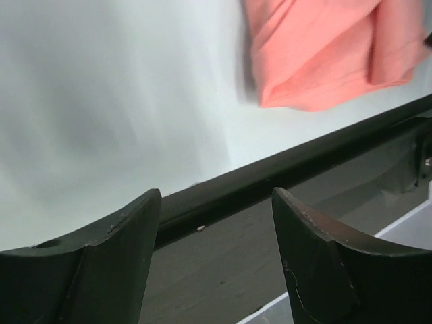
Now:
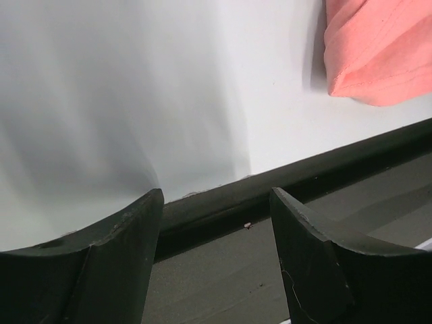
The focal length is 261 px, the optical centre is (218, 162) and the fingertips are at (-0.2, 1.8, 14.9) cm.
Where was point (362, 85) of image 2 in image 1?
[290, 96]
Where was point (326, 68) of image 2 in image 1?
[255, 83]
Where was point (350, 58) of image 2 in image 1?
[273, 75]
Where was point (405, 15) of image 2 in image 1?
[320, 34]
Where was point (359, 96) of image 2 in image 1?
[290, 105]
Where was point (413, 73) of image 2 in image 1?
[341, 80]
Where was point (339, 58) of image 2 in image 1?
[263, 74]
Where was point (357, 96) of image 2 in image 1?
[288, 105]
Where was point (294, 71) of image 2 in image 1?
[229, 88]
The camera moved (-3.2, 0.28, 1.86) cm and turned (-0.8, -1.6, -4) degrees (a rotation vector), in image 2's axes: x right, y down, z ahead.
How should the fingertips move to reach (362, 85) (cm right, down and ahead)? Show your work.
In image 1: (290, 96)
Lens distortion: small
Corrected for the turn = (290, 96) rotated by (0.8, 1.6, 4) degrees = (303, 97)
Shift in x = 303 - 362 = -59 px
Pixels from centre = 303 - 218 = 85 px
Depth = (focal length · move right - pixels from centre · move ahead) / shift = (261 · (-3.2) - 85 · 1.86) / (-59) = (-835.2 - 158.1) / (-59) = -993.3 / (-59) = 16.8 cm
Right of the camera = (x - centre x) · depth / focal length = (362 - 218) · 16.8 / 261 = 9.3 cm
Down from the camera = (y - centre y) · depth / focal length = (85 - 162) · 16.8 / 261 = -5.0 cm
From the fingertips = (right, down, depth) - fingertips = (9.3, -5.0, 16.8) - (-0.2, 1.8, 14.9) = (9.5, -6.8, 1.9) cm
Between the fingers? no
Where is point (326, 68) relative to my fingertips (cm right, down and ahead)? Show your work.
In image 1: (255, 83)
Lens distortion: small
Corrected for the turn = (255, 83) rotated by (0.8, 1.6, 4) degrees = (268, 82)
Shift in x = 268 - 326 = -58 px
Pixels from centre = 268 - 218 = 50 px
Depth = (focal length · move right - pixels from centre · move ahead) / shift = (261 · (-3.2) - 50 · 1.86) / (-58) = (-835.2 - 93) / (-58) = -928.2 / (-58) = 16.0 cm
Right of the camera = (x - centre x) · depth / focal length = (326 - 218) · 16.0 / 261 = 6.6 cm
Down from the camera = (y - centre y) · depth / focal length = (68 - 162) · 16.0 / 261 = -5.8 cm
From the fingertips = (right, down, depth) - fingertips = (6.6, -5.8, 16.0) - (-0.2, 1.8, 14.9) = (6.8, -7.6, 1.1) cm
Between the fingers? no
